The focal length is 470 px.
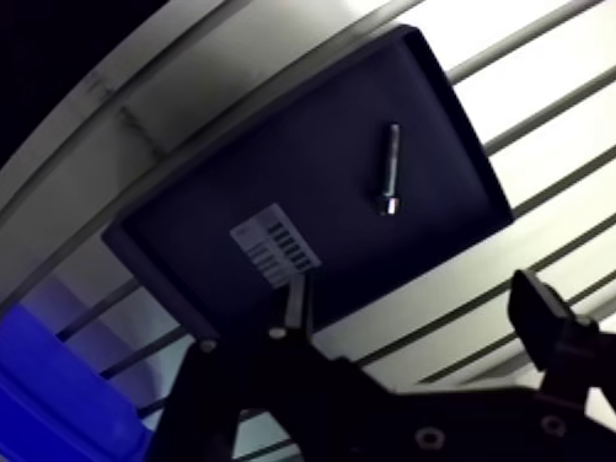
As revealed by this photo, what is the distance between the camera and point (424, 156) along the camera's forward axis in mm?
261

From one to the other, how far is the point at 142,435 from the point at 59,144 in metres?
0.246

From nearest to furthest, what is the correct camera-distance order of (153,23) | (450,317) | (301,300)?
(301,300), (153,23), (450,317)

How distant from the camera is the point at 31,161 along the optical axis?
269 millimetres

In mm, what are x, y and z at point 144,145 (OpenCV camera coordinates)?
(-97, -51, 265)

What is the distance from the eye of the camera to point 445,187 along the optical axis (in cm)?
27.0

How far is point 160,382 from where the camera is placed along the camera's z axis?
36.1 centimetres

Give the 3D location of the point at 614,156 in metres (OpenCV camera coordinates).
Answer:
(0.204, -0.051, 0.264)

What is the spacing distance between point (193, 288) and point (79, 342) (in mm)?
128

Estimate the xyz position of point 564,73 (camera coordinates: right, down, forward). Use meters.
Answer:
(0.152, -0.095, 0.239)

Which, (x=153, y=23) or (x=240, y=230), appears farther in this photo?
(x=240, y=230)

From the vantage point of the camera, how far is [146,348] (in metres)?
0.348

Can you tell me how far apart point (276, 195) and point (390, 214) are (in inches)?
2.69

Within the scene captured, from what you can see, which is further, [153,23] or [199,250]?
[199,250]

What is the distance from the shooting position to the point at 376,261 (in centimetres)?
29.3

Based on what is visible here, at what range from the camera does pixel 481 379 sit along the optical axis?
35.5 cm

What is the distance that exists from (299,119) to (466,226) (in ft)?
0.398

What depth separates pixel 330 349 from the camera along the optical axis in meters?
0.337

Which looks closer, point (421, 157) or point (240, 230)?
point (421, 157)

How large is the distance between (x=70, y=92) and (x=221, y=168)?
0.107 meters

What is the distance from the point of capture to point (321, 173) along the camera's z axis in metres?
0.267

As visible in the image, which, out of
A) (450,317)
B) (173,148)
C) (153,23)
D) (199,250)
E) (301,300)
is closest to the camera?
(301,300)

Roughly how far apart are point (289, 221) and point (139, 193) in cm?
9.6
